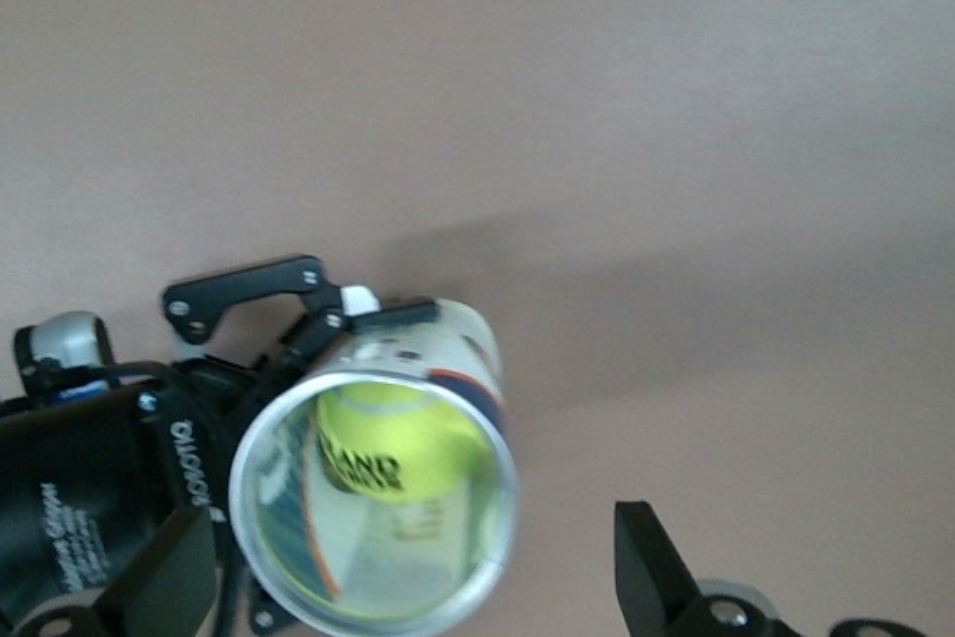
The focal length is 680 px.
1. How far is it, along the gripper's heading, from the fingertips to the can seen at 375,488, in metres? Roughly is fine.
0.07 metres
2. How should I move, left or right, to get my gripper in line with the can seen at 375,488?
left
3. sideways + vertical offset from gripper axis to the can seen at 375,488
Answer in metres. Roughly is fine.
left: 0.02 metres / down: 0.02 metres
